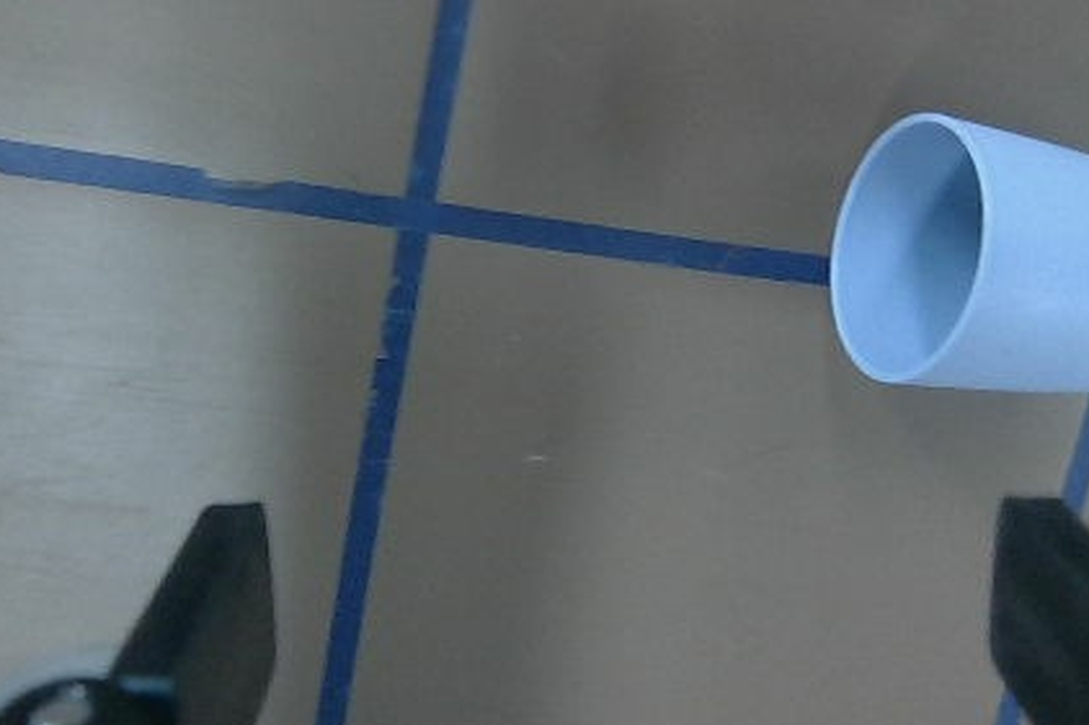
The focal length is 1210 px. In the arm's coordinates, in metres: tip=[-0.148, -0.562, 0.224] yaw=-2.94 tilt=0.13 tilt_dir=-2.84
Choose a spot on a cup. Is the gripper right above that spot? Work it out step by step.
Cup: pixel (999, 259)
Going straight down, the gripper lands at: (505, 236)
Offset right in the image ≈ 0.123 m
Offset up in the image ≈ 0.002 m
Image right, in the arm's axes = (cos(yaw), sin(yaw)) = (cos(-2.94), sin(-2.94)) = (-0.980, -0.200)
Image up, in the arm's axes = (-sin(yaw), cos(yaw)) = (0.200, -0.980)
Move = offset right × image right + offset up × image up = 0.123 × (-0.980, -0.200) + 0.002 × (0.200, -0.980) = (-0.120, -0.027) m
Goal = tip + move = (-0.148, -0.562) + (-0.120, -0.027) = (-0.268, -0.589) m
Distance to move = √((-0.120)² + (-0.027)²) = 0.123 m
Lined up (within 0.02 m)? 0.123 ≥ 0.02, so no
